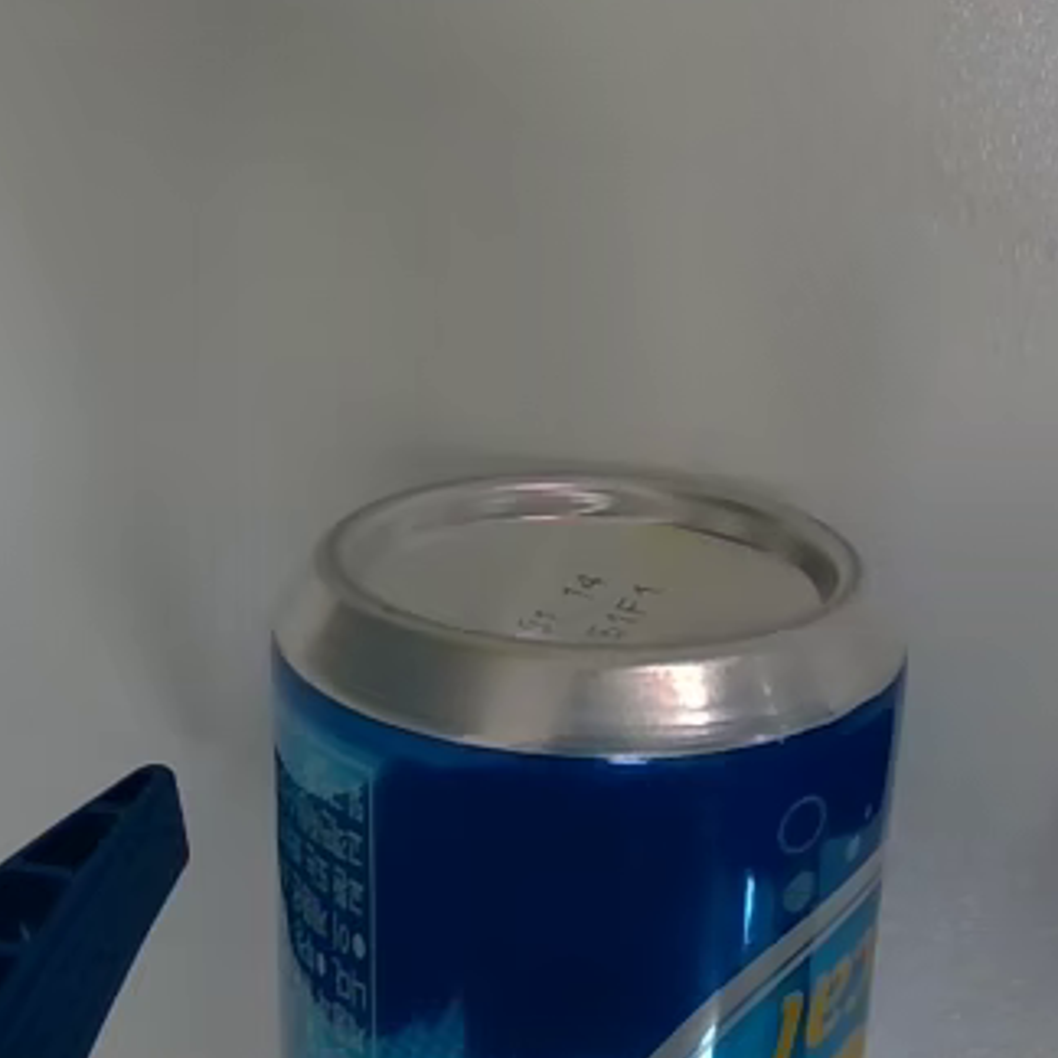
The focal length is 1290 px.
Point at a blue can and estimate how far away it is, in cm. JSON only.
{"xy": [592, 974], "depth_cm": 8.9}
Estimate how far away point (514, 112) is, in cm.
12.8
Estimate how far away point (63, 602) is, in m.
0.147
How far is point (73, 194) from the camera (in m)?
0.136
